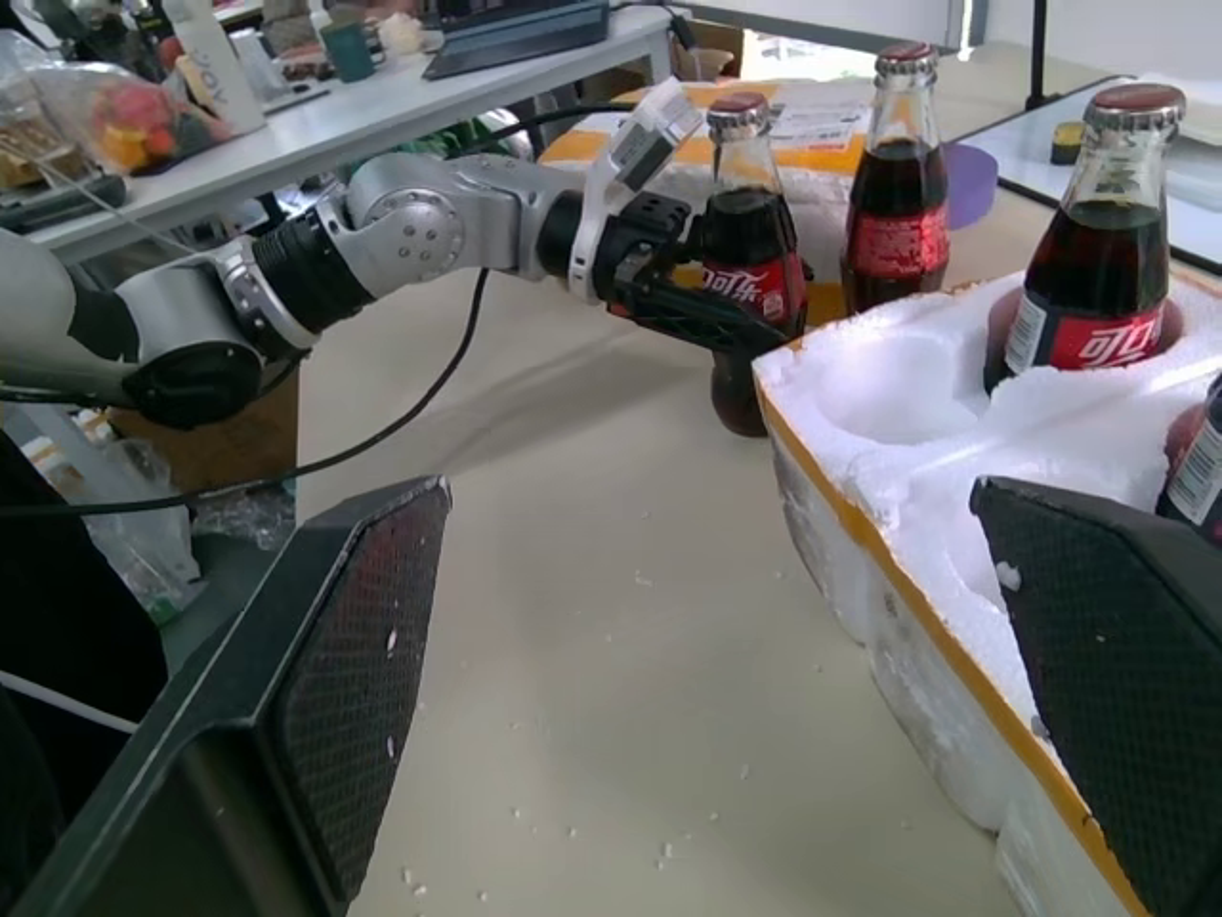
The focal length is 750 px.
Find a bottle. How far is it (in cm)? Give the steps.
Pixel: (898, 243)
Endpoints: (856, 178), (946, 178)
Apparent size = 946 - 856 = 90 px
True size ≈ 4.4 cm
Depth = focal length * true size / apparent size = 750 * 4.4 / 90 = 36.7 cm
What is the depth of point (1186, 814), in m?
0.063
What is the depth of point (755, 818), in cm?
27.1
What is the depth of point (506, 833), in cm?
28.8
